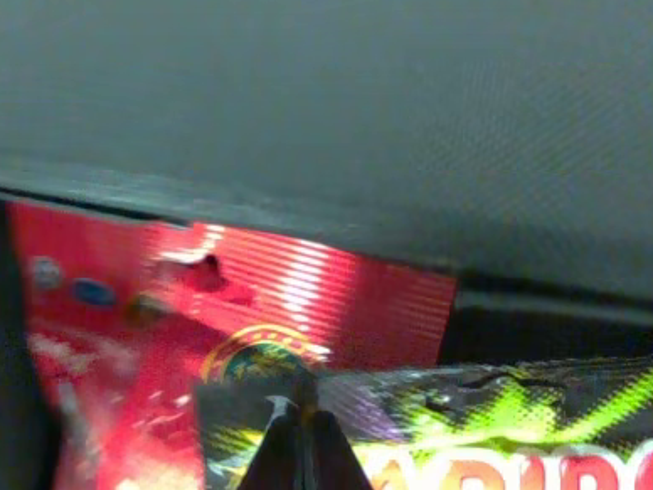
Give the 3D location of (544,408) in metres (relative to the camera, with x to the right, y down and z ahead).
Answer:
(0.042, 0.032, 0.108)

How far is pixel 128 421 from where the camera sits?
122mm

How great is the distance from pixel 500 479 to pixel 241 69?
0.297 feet

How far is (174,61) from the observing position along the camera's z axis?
0.252 feet

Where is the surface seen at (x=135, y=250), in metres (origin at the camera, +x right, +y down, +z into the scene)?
(-0.047, 0.001, 0.133)

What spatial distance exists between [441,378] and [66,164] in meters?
0.076

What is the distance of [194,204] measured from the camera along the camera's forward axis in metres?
0.070

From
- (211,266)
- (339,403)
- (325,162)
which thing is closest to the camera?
(325,162)

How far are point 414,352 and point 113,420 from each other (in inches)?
2.80

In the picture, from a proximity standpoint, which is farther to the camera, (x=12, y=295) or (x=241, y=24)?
(x=12, y=295)

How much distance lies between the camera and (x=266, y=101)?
0.075m

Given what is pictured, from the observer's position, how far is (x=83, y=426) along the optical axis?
0.432 ft

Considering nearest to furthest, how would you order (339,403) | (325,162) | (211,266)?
(325,162)
(339,403)
(211,266)

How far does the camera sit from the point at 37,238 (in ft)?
0.445

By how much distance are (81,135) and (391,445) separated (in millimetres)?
79

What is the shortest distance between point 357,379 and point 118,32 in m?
0.076

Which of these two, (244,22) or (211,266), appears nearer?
(244,22)

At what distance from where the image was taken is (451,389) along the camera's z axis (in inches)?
4.20

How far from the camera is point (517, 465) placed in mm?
109

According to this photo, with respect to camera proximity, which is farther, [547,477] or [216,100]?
[547,477]

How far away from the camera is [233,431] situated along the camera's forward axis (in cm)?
11.5

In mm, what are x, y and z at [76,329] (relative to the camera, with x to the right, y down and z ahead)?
(-65, 22, 137)

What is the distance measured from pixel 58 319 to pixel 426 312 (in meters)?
0.095
